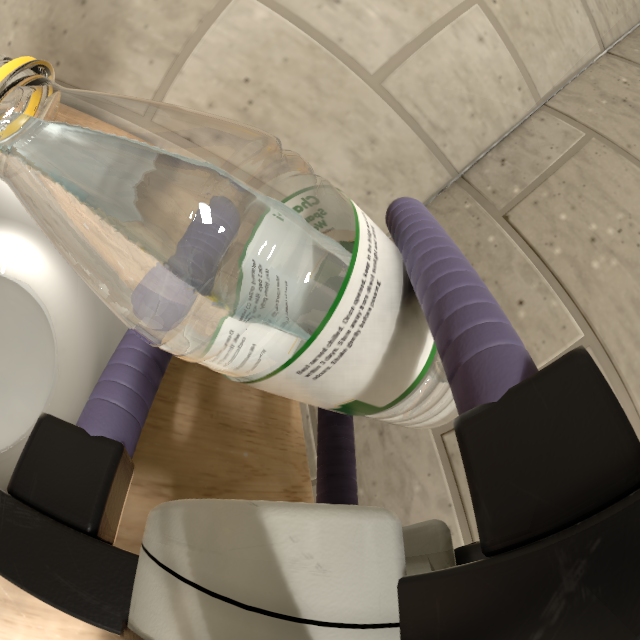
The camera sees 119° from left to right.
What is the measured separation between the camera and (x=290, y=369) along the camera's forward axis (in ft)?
0.226

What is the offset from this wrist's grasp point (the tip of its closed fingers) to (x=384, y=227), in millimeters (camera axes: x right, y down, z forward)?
(121, -150, 394)

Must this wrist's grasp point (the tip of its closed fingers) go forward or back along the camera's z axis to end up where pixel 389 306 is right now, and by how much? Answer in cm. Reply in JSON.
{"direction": "back", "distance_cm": 6.4}

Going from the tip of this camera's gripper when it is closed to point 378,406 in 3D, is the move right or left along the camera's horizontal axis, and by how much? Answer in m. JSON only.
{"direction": "right", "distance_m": 0.023}

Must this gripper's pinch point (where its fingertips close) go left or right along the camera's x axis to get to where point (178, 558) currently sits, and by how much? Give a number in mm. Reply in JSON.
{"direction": "left", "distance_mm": 16}

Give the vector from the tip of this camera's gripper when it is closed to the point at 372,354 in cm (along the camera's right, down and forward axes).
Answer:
(1.7, 2.6, -6.3)

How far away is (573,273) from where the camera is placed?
27.8 centimetres

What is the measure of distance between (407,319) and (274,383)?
3.9 cm

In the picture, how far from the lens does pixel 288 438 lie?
0.769ft

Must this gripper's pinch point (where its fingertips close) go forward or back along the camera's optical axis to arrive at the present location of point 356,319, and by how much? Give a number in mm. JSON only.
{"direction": "back", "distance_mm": 71}

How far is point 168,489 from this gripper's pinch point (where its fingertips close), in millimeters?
145

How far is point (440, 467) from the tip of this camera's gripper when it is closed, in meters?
0.323

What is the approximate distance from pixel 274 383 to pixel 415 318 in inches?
1.69

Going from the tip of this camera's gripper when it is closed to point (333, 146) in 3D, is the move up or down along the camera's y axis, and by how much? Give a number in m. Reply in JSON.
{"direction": "up", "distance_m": 0.236}

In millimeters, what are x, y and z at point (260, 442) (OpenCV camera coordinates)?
(-44, 91, 215)

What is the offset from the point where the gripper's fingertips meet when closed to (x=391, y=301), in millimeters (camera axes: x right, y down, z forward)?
(22, 13, -64)

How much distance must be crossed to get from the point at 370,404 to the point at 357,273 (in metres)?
0.046

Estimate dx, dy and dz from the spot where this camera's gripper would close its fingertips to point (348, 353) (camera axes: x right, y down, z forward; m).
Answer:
(0.011, 0.025, -0.068)

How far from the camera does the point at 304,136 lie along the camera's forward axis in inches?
15.19

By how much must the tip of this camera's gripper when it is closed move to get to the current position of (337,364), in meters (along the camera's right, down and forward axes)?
(0.008, 0.028, -0.067)
